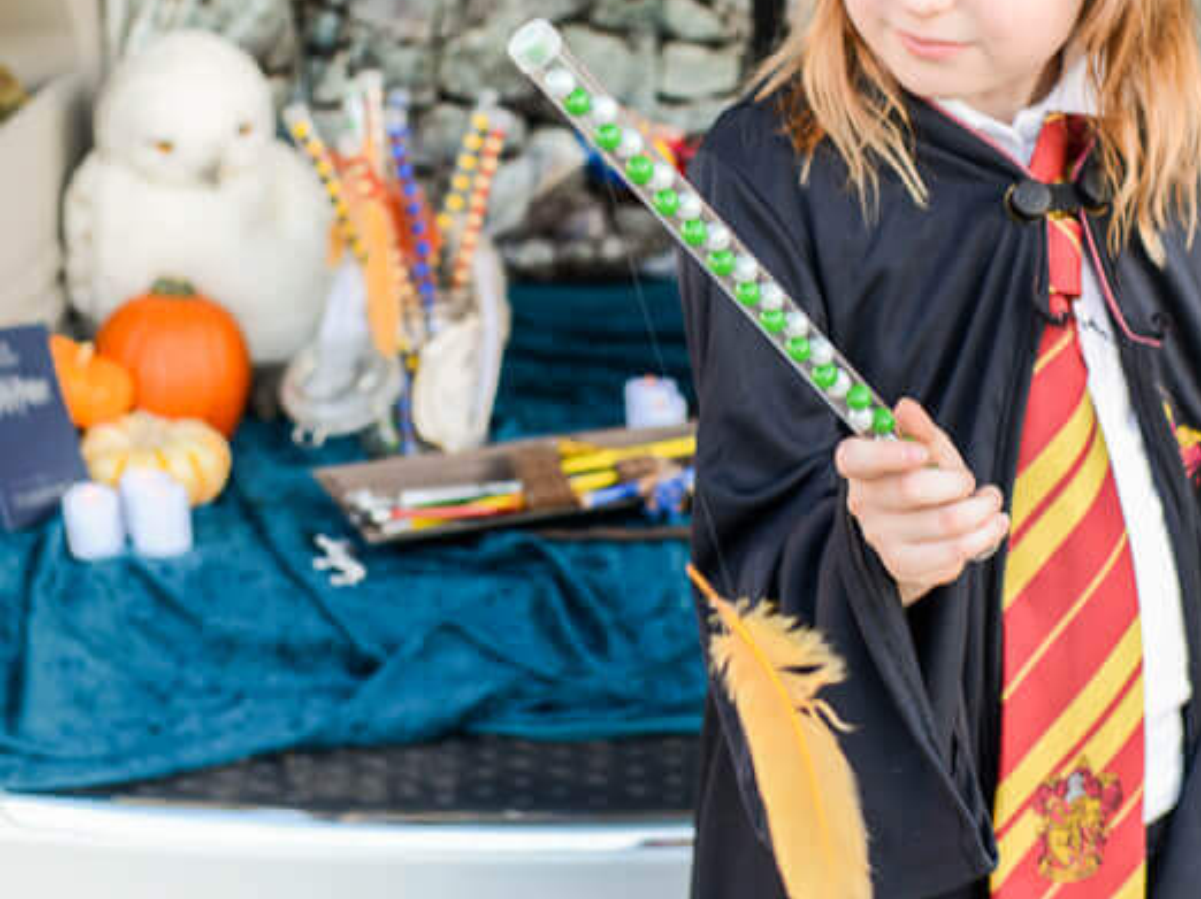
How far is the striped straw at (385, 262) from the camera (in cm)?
267.2
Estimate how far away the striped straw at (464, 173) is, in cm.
263.1
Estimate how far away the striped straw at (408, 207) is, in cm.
265.0
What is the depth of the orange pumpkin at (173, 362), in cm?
272.1
